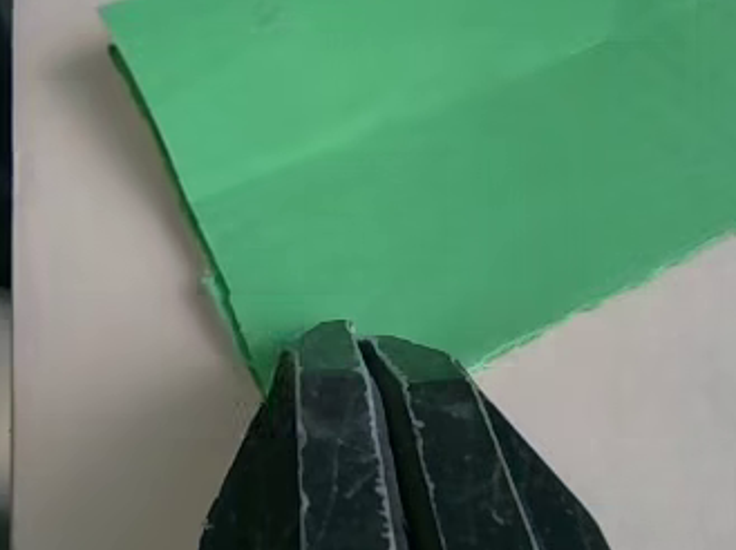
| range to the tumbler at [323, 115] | tumbler not visible |
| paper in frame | yes |
